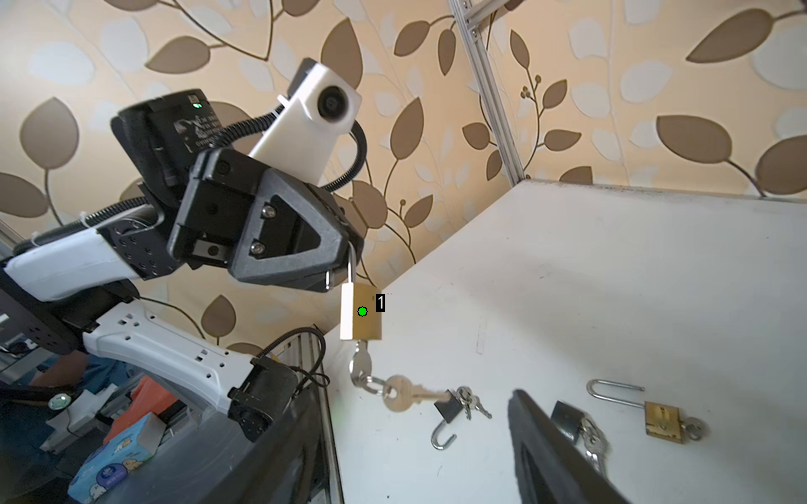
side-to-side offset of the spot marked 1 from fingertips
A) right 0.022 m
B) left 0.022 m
B
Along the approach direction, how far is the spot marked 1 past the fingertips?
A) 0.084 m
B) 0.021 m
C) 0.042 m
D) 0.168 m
C
